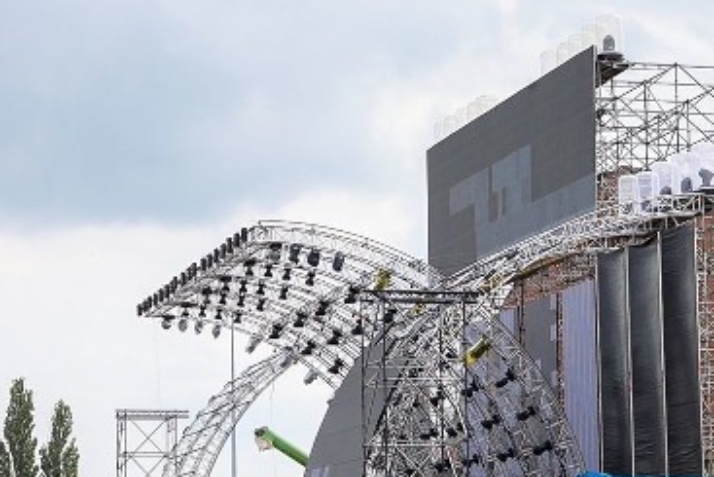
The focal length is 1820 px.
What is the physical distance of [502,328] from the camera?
5719 cm

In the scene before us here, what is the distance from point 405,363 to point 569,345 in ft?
17.9

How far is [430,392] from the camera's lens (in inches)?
2339

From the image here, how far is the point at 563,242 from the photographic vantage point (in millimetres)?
55760

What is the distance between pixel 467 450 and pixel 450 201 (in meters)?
18.0

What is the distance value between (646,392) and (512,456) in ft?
18.4

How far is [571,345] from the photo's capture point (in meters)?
59.3

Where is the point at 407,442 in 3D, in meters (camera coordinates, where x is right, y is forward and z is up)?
(1.61, 58.03, -6.53)

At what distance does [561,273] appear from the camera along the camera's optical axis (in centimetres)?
6403

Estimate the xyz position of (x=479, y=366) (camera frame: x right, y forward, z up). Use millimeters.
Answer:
(3960, 58683, -4146)

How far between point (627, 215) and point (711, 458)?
29.9ft

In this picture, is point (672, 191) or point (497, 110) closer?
point (672, 191)

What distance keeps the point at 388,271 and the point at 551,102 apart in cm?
1004

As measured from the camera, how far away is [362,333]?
61.7 metres

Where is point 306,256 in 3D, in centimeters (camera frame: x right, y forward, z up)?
(-164, 5943, -57)

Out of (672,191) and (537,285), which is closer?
(672,191)

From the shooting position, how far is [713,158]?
55.7 m

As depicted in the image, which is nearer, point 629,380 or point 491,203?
point 629,380

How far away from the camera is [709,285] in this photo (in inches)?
2346

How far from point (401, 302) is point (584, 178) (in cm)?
1021

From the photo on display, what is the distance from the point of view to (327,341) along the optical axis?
6750cm
